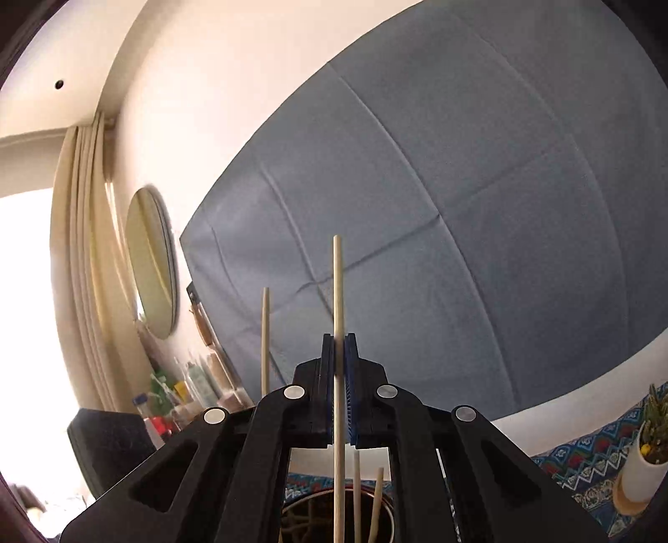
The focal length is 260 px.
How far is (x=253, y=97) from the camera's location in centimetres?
39.5

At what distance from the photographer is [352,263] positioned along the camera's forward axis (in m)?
0.357

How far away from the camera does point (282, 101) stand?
14.27 inches

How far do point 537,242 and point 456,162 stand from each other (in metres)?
0.134

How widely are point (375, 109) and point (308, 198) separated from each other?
167 mm

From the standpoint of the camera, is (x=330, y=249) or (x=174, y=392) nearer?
(x=330, y=249)

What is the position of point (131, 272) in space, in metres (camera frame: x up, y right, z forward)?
(0.032, -0.991, 0.973)

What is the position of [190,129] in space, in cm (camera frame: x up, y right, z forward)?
(39.8, -38.2, 52.2)

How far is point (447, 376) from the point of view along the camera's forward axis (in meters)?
0.312

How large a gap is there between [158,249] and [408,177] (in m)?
0.767

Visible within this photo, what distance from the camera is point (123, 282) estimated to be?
97.6cm

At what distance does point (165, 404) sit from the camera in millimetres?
811

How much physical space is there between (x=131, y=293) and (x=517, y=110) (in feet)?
4.920

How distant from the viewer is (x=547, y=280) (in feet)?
0.729

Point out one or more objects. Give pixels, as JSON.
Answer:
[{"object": "patterned counter", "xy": [585, 455]}, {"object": "dark holder", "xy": [388, 503]}]

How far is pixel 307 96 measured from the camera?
1.104 feet

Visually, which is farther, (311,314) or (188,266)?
(188,266)
